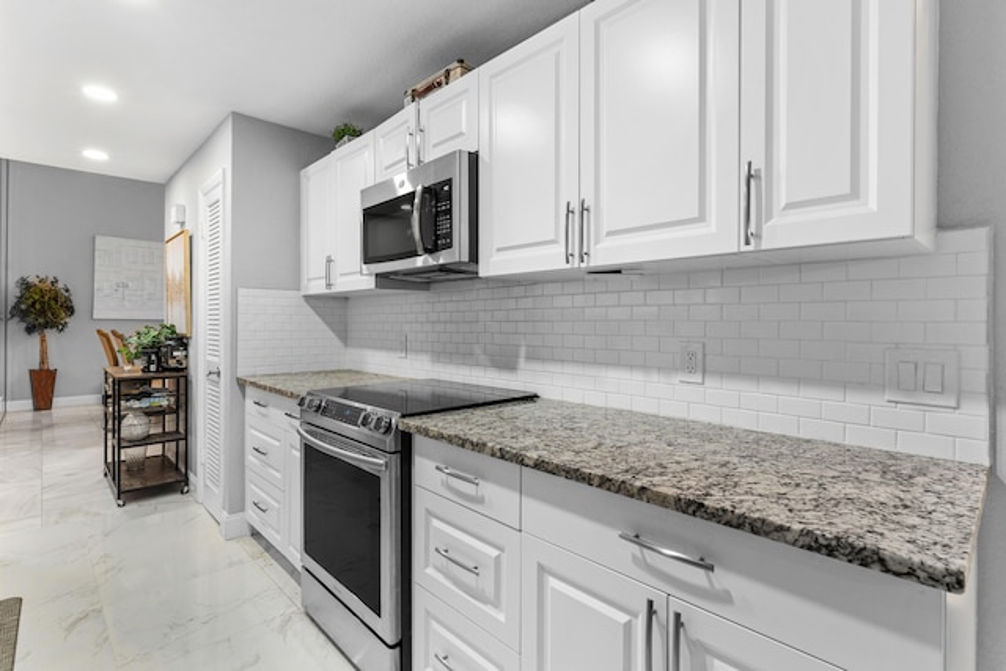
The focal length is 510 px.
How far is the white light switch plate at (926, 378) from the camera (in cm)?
119.5
